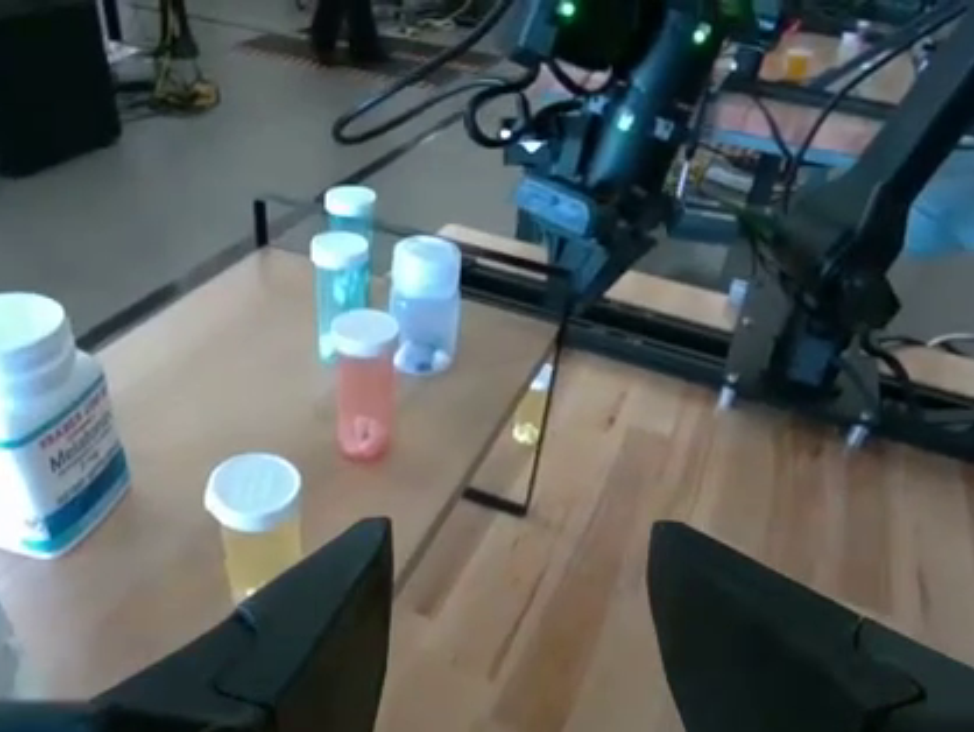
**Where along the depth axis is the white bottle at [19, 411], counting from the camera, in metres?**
About 0.234 metres from the camera.

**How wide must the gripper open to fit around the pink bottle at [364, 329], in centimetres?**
About 2.4 centimetres, judging by the image.

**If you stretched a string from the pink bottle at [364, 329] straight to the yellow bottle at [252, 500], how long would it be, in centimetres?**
Best guess: 10.0 centimetres.

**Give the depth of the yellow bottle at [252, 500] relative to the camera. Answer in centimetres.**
Looks like 21.8 centimetres.

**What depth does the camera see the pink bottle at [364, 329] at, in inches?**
About 11.6 inches.

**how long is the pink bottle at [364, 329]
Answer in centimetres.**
That's around 6.5 centimetres.

